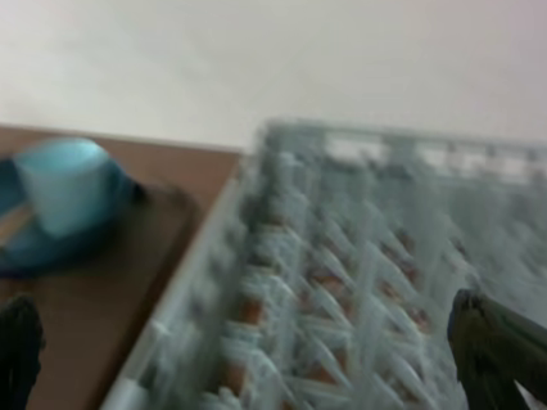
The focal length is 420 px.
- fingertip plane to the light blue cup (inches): 10.8
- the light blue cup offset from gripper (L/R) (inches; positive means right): -6.3
